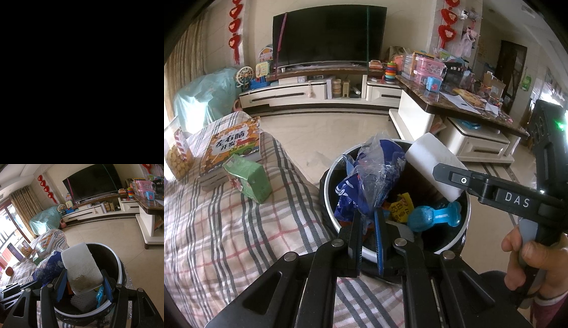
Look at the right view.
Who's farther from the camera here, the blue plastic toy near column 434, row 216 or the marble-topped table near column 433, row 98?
the marble-topped table
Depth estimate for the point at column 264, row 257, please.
13 cm
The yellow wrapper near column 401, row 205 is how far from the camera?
27 cm
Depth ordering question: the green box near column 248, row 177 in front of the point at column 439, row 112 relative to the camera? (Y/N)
Y
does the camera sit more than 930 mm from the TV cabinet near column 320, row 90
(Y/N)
Y
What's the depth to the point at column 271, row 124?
131 cm
